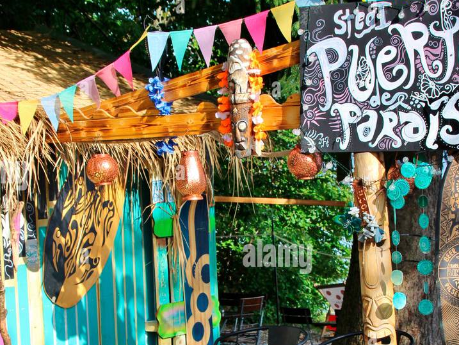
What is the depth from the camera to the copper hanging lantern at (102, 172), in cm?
497.3
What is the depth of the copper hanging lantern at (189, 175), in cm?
484.8
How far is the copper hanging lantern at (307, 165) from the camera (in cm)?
412.9
